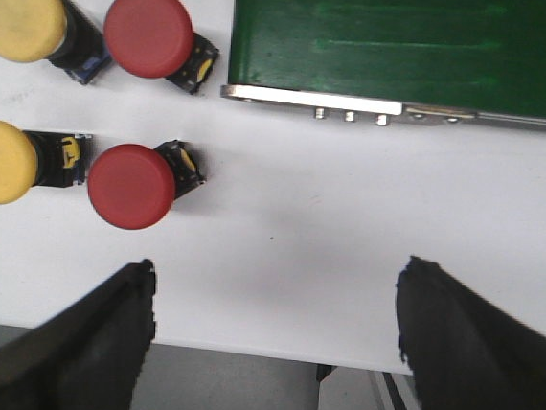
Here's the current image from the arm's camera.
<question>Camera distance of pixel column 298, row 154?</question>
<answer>~27.8 cm</answer>
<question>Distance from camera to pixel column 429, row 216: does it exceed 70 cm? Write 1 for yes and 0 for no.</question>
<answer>0</answer>
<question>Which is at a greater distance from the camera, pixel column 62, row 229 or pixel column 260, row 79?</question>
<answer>pixel column 62, row 229</answer>
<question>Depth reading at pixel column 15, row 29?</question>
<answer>~20.2 cm</answer>
